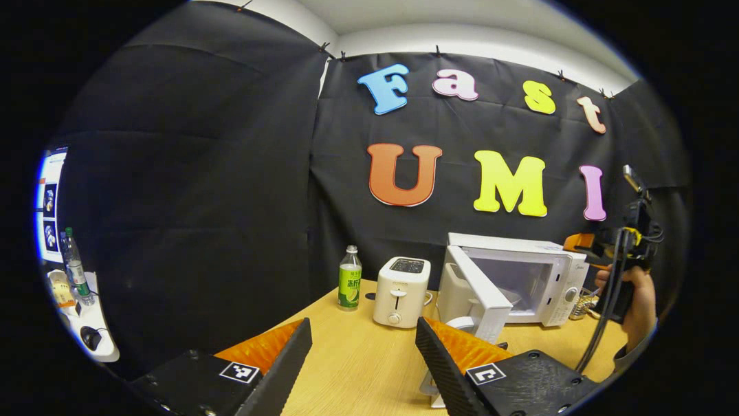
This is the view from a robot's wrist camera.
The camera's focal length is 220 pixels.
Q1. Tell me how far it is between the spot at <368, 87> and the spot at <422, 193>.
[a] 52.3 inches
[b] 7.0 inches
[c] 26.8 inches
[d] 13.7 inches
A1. c

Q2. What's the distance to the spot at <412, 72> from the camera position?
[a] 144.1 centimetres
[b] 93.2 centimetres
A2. b

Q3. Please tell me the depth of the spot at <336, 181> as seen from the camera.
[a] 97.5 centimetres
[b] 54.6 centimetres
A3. a

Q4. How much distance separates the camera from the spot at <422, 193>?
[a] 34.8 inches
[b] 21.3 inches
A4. a

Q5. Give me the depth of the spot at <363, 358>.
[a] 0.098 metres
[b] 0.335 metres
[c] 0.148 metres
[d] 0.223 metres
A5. b

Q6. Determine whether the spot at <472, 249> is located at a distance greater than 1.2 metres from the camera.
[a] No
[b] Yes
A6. a

